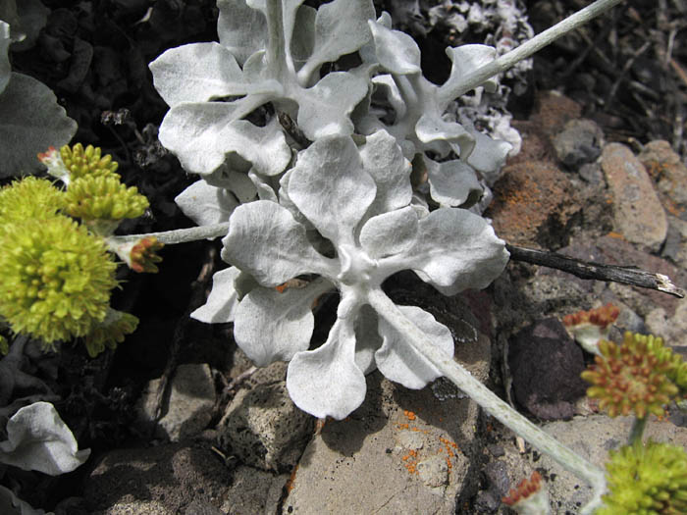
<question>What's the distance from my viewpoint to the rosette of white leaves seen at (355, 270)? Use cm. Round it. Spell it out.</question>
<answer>Seventeen centimetres</answer>
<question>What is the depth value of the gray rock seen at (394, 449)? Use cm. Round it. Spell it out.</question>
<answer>Seventeen centimetres</answer>
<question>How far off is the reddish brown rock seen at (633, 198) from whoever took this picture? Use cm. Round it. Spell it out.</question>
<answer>Twenty-three centimetres</answer>
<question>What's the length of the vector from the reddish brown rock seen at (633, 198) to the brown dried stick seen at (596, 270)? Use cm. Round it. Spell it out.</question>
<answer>Six centimetres</answer>
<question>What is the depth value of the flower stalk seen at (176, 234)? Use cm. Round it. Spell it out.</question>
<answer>Sixteen centimetres</answer>
